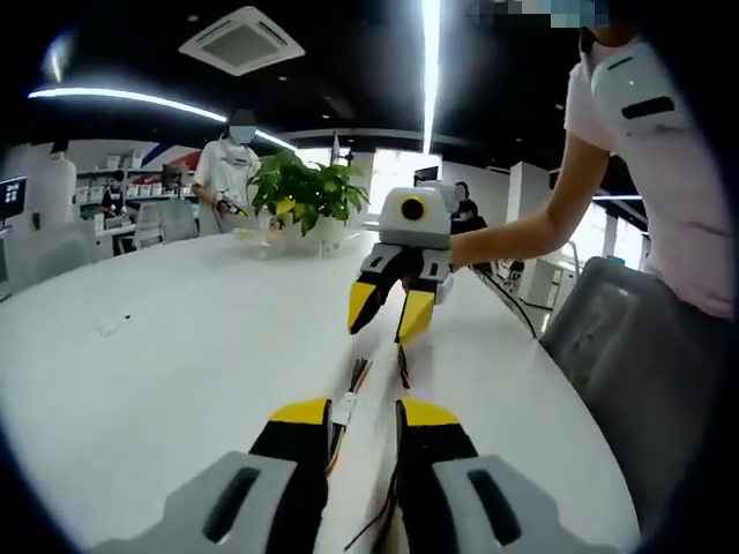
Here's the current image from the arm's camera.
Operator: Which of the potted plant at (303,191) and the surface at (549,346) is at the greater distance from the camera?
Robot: I'd go with the potted plant at (303,191).
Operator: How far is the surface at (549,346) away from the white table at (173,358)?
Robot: 49.3 centimeters
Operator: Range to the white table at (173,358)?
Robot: Close to 18.3 centimeters.
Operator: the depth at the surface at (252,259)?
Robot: About 62.0 centimeters.
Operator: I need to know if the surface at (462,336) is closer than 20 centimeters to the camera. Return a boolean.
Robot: False
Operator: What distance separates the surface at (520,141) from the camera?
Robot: Close to 333.8 centimeters.
